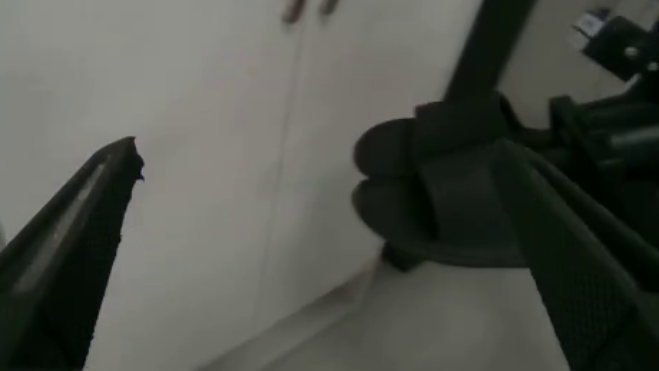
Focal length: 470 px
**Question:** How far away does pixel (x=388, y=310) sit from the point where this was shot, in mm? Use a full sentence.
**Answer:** Pixel (x=388, y=310) sits 843 mm from the camera.

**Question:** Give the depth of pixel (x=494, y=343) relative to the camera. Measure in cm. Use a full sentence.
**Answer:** Pixel (x=494, y=343) appears at a camera distance of 86.2 cm.

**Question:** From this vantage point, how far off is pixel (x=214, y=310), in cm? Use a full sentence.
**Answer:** Pixel (x=214, y=310) has a depth from the camera of 47.4 cm.

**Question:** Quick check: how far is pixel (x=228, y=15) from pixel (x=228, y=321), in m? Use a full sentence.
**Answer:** The estimated distance from pixel (x=228, y=321) to pixel (x=228, y=15) is 0.360 m.

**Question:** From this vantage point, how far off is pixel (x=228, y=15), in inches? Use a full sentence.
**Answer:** Pixel (x=228, y=15) is at a depth of 10.5 in.

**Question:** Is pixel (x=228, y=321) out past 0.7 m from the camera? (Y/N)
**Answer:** N

